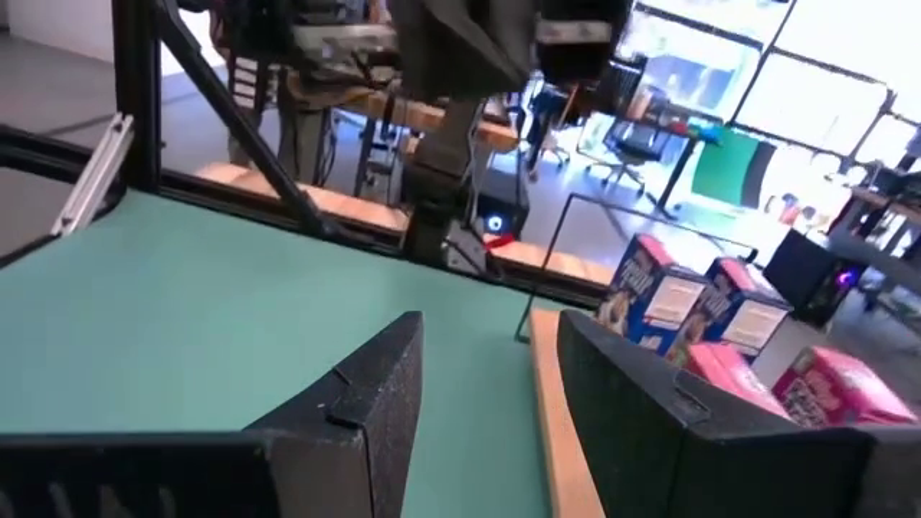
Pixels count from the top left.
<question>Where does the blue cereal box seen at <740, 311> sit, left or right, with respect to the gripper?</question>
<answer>Confirmed: right.</answer>
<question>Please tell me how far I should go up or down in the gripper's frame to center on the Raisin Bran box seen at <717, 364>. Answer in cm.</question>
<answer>Go 10.8 cm down.</answer>
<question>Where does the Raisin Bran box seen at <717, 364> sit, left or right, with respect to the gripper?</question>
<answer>Confirmed: right.</answer>
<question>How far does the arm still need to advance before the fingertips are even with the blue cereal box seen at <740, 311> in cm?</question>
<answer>It's 25.9 cm.</answer>
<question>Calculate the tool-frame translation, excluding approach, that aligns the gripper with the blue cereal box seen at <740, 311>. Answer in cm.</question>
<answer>The gripper should go 22.9 cm right and 12.9 cm down.</answer>
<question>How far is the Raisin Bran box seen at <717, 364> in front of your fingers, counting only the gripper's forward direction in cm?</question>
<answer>Something like 14.8 cm.</answer>
